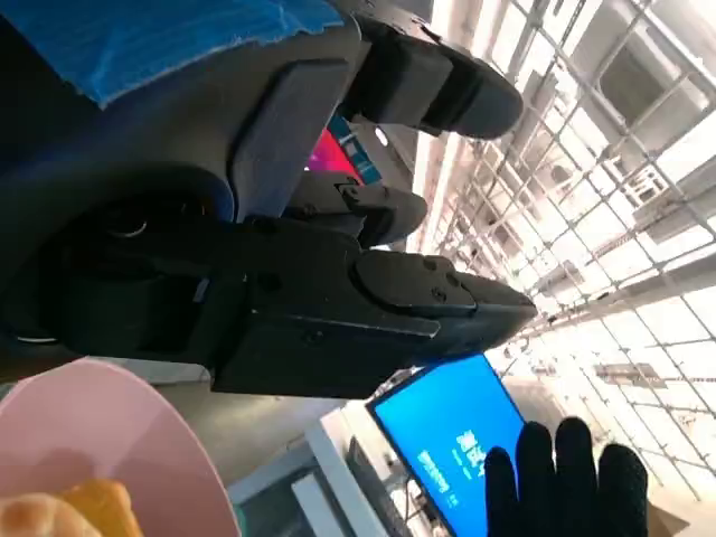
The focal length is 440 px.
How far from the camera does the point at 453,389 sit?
119.8 centimetres

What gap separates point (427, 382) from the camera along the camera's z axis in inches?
47.10

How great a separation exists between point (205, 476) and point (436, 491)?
3.304 ft

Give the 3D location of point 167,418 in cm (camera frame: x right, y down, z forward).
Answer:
(-13.6, 10.6, 31.4)

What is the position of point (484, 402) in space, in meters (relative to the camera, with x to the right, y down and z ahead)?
(0.352, 0.358, 1.199)

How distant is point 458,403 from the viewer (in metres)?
1.194

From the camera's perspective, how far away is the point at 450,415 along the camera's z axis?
3.902ft

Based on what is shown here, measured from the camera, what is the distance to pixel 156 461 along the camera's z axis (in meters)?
0.317

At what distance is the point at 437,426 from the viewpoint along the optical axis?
118.4cm

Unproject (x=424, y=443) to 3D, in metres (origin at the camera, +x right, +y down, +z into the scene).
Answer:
(0.183, 0.464, 1.178)

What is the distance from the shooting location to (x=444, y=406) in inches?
46.90

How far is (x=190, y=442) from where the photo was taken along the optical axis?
321 mm

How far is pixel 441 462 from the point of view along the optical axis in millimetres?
1175
